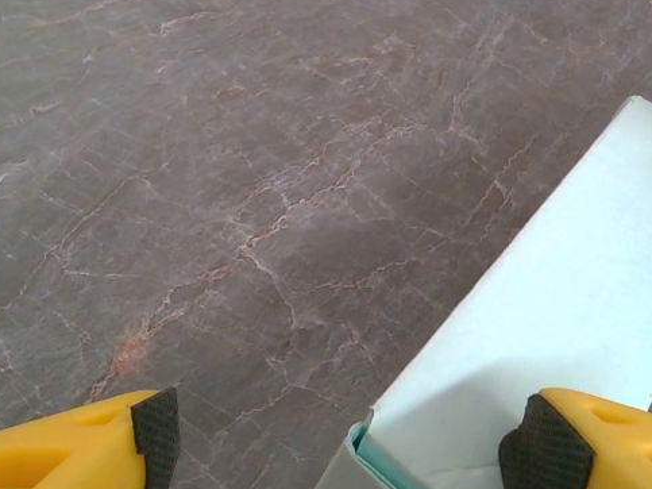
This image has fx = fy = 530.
the box at (x=567, y=300) camera range:
11.5cm.
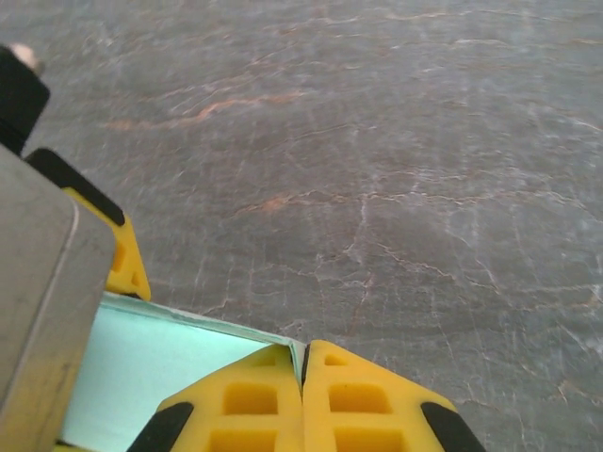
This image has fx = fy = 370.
the box at (x=141, y=377) camera range:
11.1cm.
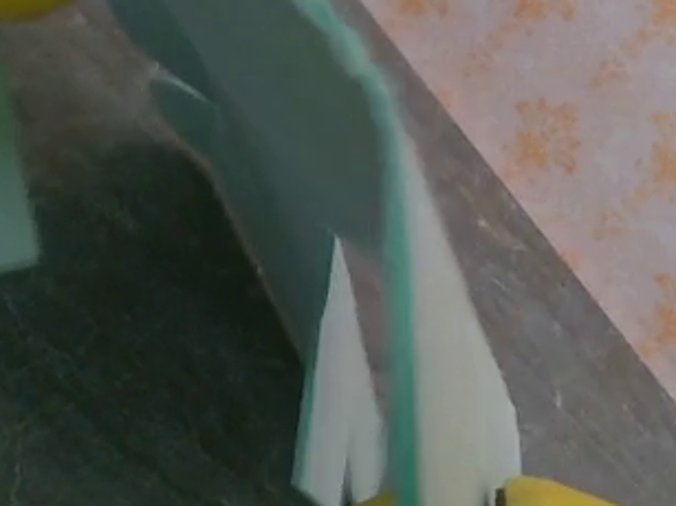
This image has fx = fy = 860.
the spot at (x=470, y=31) camera range:
56.0cm.
